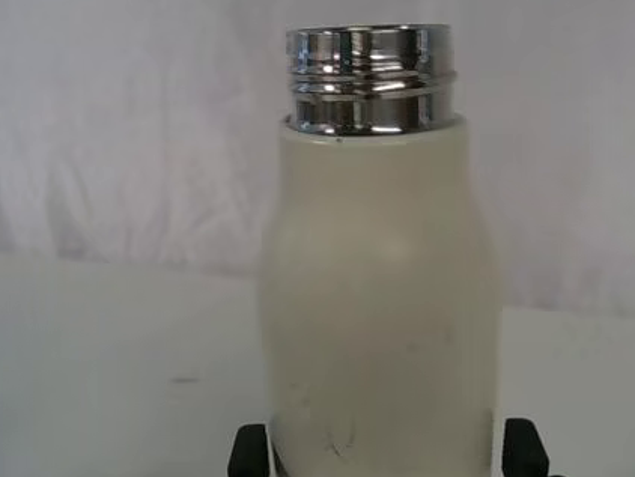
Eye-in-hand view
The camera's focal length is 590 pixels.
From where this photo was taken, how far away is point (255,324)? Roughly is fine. about 472 mm
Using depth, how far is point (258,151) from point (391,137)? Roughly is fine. about 464 mm
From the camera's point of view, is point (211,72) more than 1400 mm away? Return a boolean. false
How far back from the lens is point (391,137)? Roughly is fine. about 110 mm
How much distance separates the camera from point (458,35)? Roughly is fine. about 465 mm
